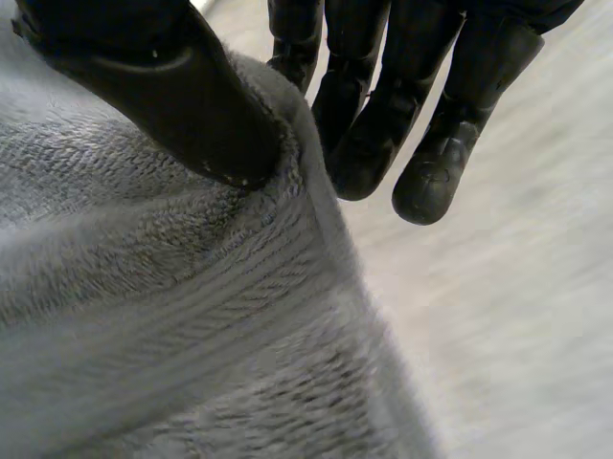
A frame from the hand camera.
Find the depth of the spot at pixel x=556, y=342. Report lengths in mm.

About 517 millimeters.

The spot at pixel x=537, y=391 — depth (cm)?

Estimated at 52.4 centimeters.

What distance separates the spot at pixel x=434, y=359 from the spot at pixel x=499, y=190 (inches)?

11.0 inches or so.

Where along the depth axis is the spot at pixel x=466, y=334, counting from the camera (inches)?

About 22.6 inches.

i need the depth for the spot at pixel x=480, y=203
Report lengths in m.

Roughly 0.576 meters from the viewpoint.

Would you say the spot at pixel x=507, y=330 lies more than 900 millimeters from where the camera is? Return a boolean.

False

